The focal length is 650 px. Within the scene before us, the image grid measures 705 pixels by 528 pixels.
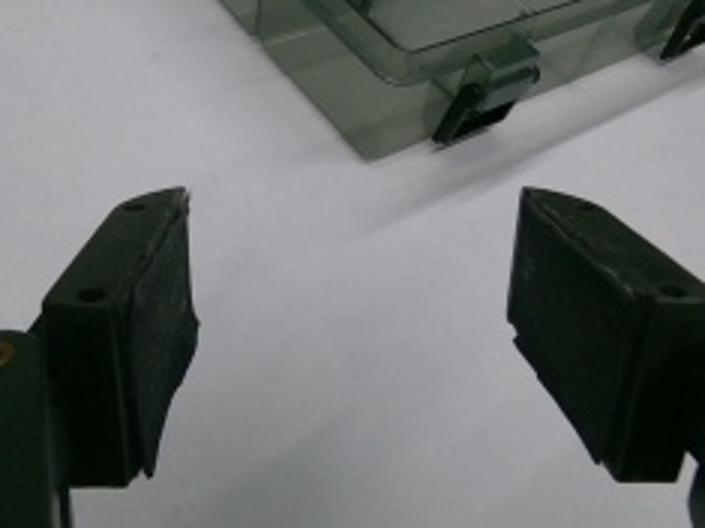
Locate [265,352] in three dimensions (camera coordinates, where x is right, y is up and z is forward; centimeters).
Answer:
(-2.0, -2.0, 14.8)

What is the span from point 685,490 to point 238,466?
10.0 cm

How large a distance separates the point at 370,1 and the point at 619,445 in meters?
0.190

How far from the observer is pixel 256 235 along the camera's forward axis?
166 mm

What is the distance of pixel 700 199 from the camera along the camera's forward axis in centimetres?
21.4

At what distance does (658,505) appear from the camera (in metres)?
0.148

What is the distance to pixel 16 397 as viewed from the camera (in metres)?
0.063

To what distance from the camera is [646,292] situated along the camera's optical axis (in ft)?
0.251

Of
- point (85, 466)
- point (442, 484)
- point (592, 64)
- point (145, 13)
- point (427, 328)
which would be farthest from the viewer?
point (592, 64)

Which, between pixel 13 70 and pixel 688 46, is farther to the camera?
pixel 688 46

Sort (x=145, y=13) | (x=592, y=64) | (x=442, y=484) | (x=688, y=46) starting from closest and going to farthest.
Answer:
(x=442, y=484) → (x=145, y=13) → (x=592, y=64) → (x=688, y=46)

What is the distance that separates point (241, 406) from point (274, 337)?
19 mm

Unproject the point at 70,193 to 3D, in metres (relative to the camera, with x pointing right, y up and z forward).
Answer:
(-0.072, 0.018, 0.161)

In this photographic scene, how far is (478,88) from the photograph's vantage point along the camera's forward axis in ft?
0.590

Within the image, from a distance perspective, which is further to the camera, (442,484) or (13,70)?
(13,70)

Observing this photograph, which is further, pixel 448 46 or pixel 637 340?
pixel 448 46

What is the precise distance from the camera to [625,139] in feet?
0.737

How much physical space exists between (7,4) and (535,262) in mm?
192

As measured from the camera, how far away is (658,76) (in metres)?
0.253

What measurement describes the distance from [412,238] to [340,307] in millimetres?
32

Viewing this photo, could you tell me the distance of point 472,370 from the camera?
6.20 inches

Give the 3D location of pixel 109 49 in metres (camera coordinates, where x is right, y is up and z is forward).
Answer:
(-0.077, 0.068, 0.198)

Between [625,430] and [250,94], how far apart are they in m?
0.153
